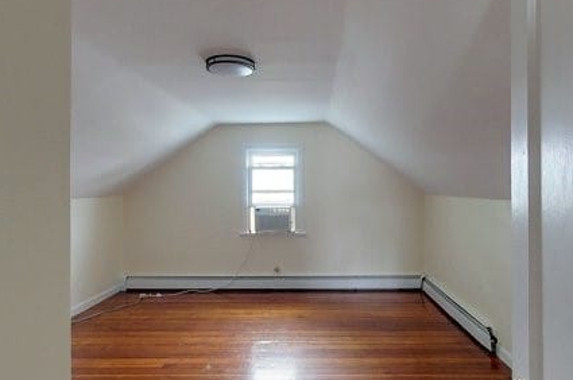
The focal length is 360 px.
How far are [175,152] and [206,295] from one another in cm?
174

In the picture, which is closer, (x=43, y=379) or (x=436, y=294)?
(x=43, y=379)

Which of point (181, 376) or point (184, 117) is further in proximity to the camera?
point (184, 117)

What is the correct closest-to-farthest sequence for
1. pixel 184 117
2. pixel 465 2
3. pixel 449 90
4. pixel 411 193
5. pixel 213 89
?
pixel 465 2
pixel 449 90
pixel 213 89
pixel 184 117
pixel 411 193

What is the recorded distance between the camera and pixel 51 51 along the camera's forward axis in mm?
720

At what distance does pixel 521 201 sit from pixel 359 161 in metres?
3.71

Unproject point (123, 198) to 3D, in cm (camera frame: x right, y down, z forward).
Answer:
(-198, 10, 462)

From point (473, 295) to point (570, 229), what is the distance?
9.13 ft

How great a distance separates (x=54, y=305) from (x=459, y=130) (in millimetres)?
1865

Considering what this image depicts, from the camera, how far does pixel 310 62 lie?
226 centimetres

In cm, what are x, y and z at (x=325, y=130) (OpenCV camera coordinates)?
(49, -74, 442)

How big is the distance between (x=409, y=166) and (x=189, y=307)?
2685 mm

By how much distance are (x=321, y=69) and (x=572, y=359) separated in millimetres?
2125

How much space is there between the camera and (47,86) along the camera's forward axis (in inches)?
28.1

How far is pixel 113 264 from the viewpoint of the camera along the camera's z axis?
4.46 m

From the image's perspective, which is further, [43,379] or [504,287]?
[504,287]

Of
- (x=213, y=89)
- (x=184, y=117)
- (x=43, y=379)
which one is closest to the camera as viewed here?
(x=43, y=379)

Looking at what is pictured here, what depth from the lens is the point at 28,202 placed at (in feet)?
2.20

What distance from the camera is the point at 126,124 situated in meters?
2.92

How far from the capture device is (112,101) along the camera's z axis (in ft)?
8.24

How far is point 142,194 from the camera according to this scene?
15.2 ft

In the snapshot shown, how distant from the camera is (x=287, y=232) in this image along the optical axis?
4.46m

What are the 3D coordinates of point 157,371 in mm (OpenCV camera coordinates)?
(-869, 1230, 2563)
